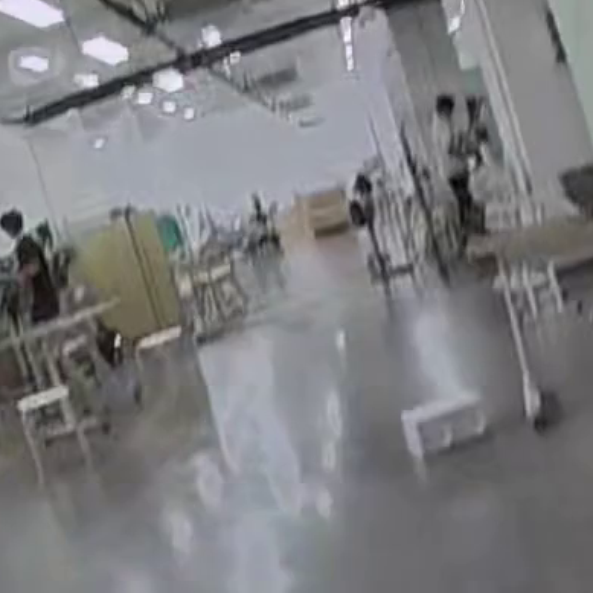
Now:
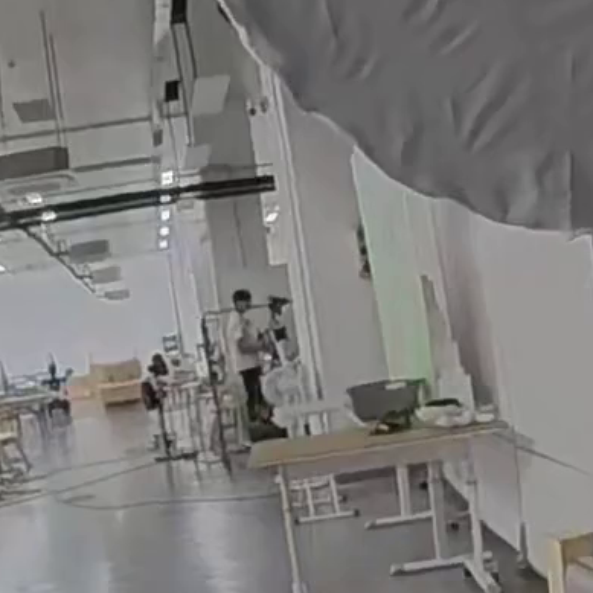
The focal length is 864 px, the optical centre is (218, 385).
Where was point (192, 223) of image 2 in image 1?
[376, 37]
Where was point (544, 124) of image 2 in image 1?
out of view
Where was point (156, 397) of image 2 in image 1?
[364, 217]
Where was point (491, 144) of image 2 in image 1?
out of view
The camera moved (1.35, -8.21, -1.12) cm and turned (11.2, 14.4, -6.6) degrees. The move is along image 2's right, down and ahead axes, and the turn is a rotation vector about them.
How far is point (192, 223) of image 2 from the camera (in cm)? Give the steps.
In image 1: (376, 37)
Lens distortion: too large to triangulate
Depth by eye: about 780.0 cm
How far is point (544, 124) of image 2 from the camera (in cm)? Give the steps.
In image 1: out of view, so can't triangulate
Depth by eye: about 100.0 cm
